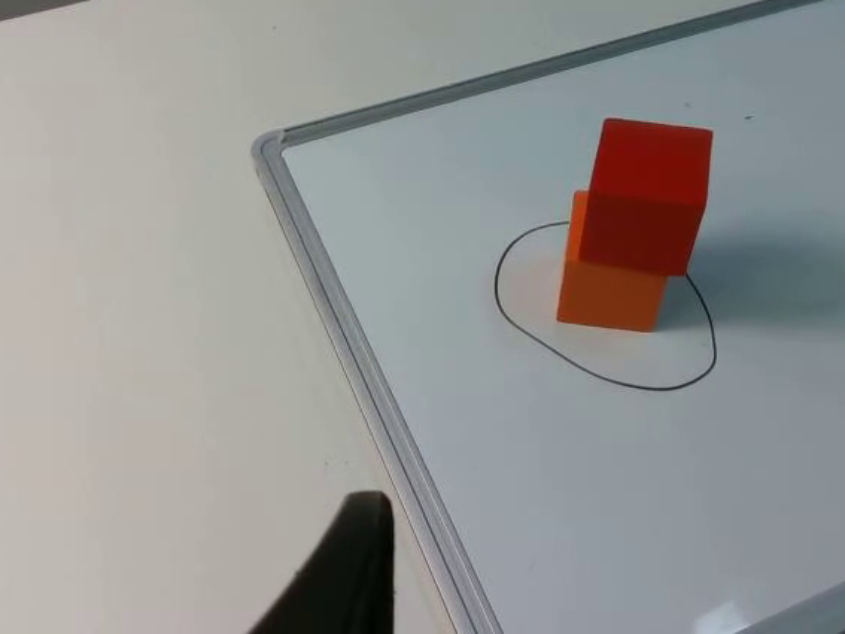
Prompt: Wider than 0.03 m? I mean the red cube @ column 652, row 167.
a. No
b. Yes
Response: b.

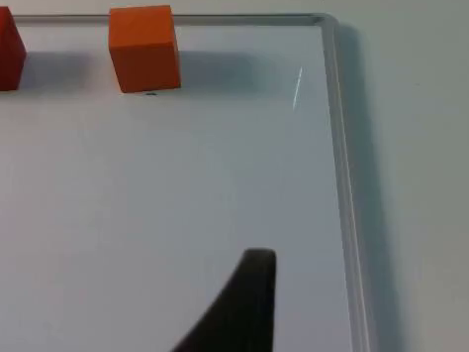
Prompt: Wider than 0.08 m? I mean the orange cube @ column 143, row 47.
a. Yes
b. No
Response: b.

